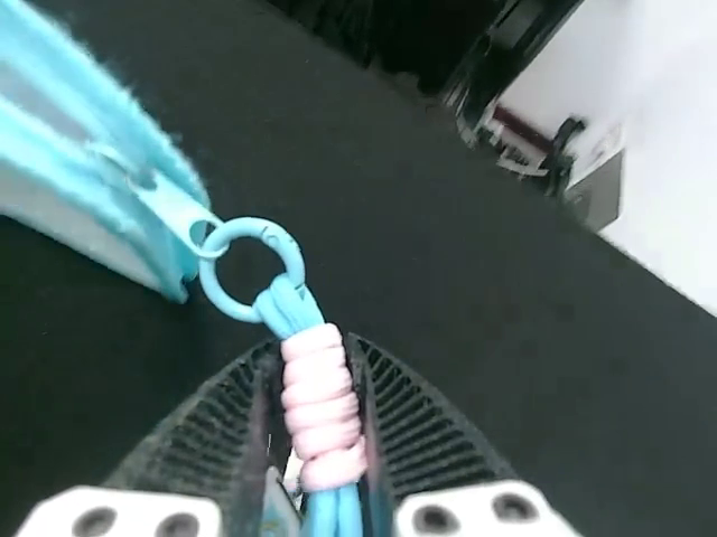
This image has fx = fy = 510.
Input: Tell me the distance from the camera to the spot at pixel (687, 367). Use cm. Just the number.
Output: 41.1
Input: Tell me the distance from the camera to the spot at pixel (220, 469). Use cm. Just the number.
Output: 8.6
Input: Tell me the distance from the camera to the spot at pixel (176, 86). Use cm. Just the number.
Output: 34.4
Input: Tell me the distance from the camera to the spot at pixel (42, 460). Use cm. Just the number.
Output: 22.9
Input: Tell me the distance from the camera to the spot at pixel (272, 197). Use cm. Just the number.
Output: 33.5
